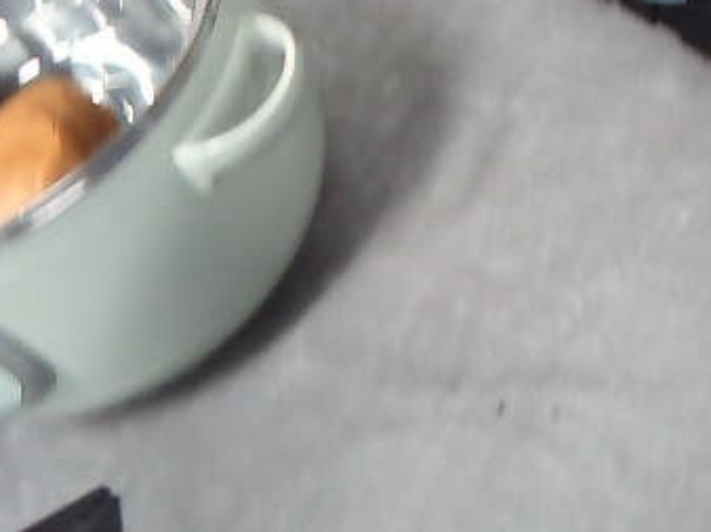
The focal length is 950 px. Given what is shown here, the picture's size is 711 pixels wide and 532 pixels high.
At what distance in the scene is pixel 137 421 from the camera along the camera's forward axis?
458 millimetres

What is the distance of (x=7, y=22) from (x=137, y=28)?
6.9 cm

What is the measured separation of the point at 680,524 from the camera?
347mm

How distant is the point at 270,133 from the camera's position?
36.6 centimetres

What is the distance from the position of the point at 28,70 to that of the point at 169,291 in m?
0.20

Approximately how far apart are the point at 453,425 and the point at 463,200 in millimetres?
120

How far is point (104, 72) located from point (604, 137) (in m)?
0.27

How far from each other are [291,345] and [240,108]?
0.391 ft

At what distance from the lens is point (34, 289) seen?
371 mm

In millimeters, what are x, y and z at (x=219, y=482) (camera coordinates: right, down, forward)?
(-60, 96, 424)

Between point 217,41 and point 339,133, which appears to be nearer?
point 217,41

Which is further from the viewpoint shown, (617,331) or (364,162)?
(364,162)

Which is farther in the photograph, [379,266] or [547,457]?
[379,266]

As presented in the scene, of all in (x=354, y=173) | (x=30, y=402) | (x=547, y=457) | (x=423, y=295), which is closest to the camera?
(x=547, y=457)

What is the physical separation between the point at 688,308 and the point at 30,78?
0.37m

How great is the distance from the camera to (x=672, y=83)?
46.2 cm

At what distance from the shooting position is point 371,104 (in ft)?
1.71

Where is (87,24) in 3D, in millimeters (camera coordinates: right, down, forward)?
(-140, -127, 519)

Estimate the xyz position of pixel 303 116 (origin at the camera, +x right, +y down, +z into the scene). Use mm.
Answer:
(-23, -68, 436)

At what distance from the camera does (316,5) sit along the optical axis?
1.905ft

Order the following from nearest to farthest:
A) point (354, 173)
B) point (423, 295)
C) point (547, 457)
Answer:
point (547, 457)
point (423, 295)
point (354, 173)

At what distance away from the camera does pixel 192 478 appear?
430 mm

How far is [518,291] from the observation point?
1.397 feet
